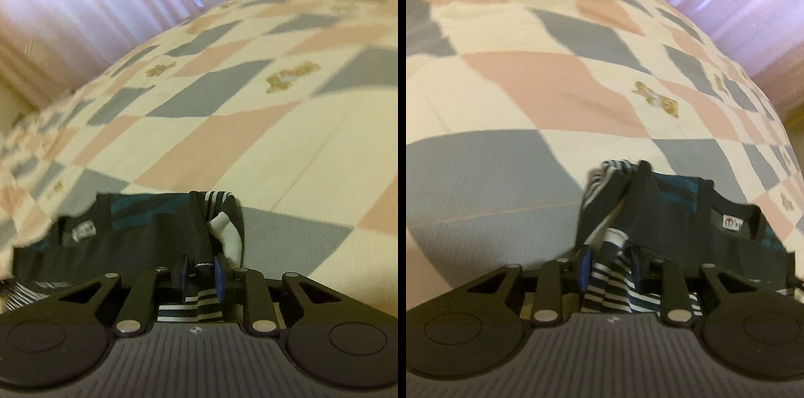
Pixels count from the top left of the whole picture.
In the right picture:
<question>I'd like the distance from the camera to pixel column 687, row 128. Answer in mm. Digits only.</question>
<answer>300</answer>
<question>How much distance separates the camera from the sweater at pixel column 679, row 220? Answer in mm. Digits only.</question>
<answer>215</answer>
<question>How far off is the patchwork quilt at pixel column 495, row 122 from whoever took this picture? Answer in mm. Digits only.</question>
<answer>154</answer>
